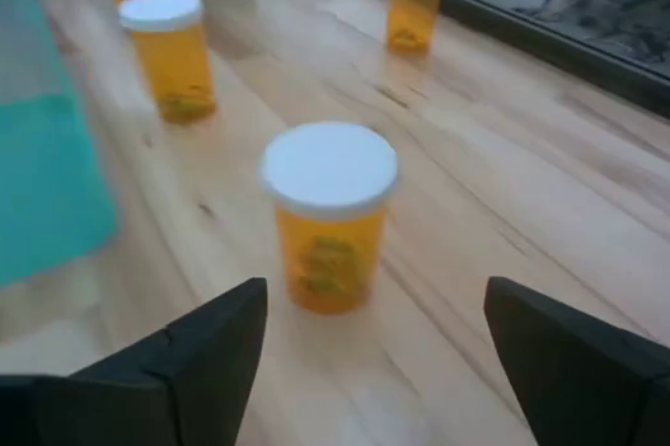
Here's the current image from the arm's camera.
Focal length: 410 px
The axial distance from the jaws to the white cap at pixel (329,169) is 4 centimetres.
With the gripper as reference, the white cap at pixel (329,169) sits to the left.
